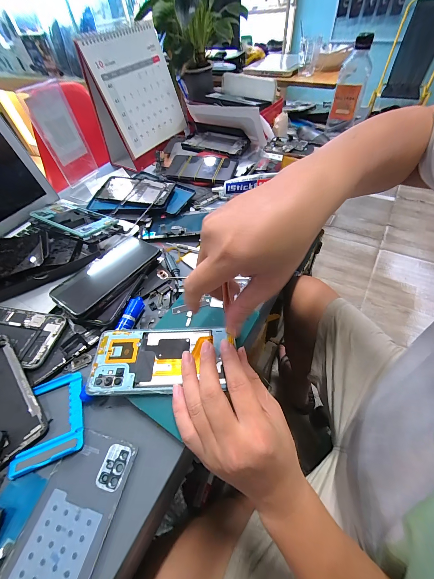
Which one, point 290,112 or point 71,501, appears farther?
point 290,112

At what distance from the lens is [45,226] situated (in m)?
0.413

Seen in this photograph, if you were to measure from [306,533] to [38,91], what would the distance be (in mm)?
712

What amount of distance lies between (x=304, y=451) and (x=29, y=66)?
120.03 inches

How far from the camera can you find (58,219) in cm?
42.3

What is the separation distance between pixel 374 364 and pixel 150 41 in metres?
0.838

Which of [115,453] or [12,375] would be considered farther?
[12,375]

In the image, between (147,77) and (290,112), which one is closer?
(147,77)

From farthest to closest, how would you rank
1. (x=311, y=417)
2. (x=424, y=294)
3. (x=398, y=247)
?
(x=398, y=247)
(x=424, y=294)
(x=311, y=417)

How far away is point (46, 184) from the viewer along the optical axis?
18.92 inches

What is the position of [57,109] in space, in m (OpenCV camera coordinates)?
(-0.297, -0.334, 0.435)

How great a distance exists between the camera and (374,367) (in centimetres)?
46.2

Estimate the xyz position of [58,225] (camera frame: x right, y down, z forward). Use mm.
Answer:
(-270, -109, 401)

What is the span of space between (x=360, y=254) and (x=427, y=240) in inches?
14.88

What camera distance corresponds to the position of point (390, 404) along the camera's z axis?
29.8 centimetres

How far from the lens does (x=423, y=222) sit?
1.398 metres

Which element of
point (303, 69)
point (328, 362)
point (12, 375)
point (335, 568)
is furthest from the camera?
point (303, 69)

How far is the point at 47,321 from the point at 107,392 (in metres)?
0.152

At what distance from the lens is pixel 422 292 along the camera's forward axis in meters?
1.118

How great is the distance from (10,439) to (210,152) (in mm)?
583

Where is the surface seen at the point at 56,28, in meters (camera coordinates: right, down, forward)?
(-1.035, -1.678, 1.510)

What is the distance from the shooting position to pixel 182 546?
1.153 feet

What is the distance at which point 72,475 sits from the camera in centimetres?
22.2
